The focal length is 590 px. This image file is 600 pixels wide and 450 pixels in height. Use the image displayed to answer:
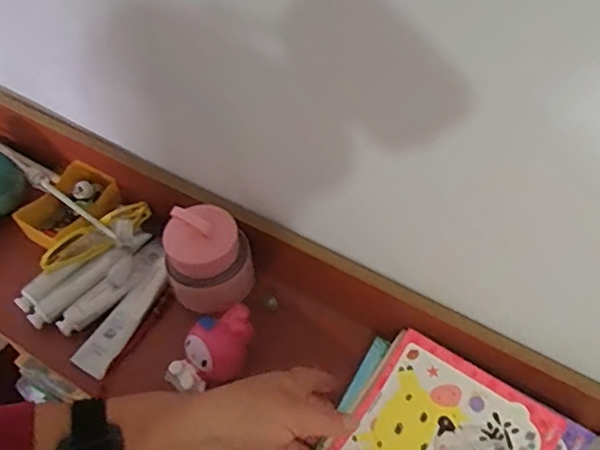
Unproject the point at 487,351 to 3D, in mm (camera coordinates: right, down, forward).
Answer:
(170, 115, 528)

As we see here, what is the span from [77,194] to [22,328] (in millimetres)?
150

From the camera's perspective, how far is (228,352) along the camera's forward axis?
0.514 m

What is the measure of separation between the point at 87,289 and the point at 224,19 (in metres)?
0.297

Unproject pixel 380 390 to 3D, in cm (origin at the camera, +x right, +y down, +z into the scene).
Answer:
(6.7, 13.8, 48.7)

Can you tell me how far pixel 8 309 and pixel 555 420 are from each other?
1.657 ft

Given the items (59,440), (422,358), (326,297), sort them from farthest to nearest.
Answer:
(326,297) → (422,358) → (59,440)

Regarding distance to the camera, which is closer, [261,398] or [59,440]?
[59,440]

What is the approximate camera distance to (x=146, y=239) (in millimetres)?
629

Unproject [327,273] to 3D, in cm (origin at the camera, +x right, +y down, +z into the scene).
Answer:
(2.8, 4.9, 59.1)

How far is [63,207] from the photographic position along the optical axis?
653 millimetres

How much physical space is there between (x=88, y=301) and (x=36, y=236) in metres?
0.102

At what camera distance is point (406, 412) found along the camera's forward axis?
476 millimetres

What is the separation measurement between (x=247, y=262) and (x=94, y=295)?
16.3 centimetres

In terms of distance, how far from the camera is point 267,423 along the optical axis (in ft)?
1.292

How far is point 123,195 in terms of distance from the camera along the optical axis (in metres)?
0.647

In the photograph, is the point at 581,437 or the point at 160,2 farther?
the point at 160,2

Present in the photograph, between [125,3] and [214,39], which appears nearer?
[125,3]

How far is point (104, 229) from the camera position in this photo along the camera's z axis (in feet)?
2.032

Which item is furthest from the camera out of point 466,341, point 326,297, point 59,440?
point 326,297

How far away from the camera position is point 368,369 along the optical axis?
0.513m

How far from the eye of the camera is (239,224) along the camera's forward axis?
551mm

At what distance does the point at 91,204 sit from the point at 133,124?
166 mm
